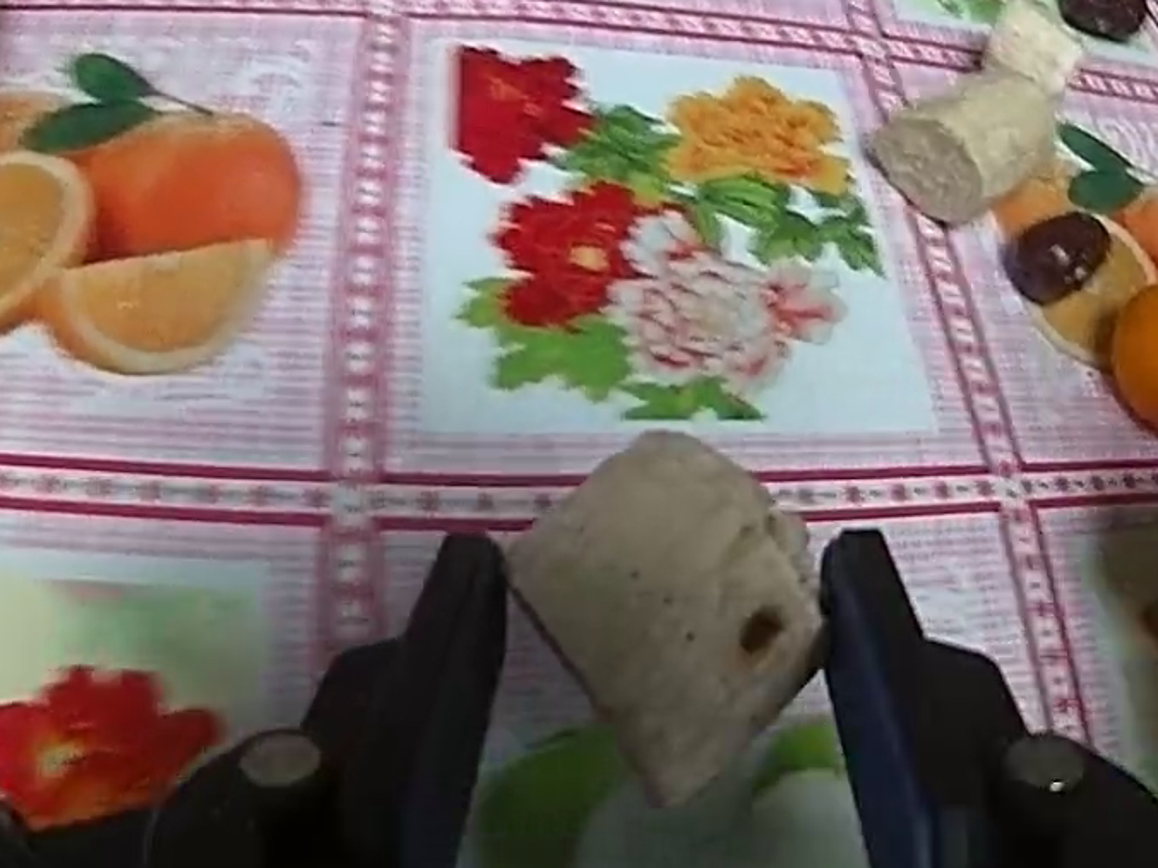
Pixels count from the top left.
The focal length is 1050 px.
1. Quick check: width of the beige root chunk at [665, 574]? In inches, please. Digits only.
1.1
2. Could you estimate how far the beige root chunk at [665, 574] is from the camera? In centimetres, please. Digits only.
10.3
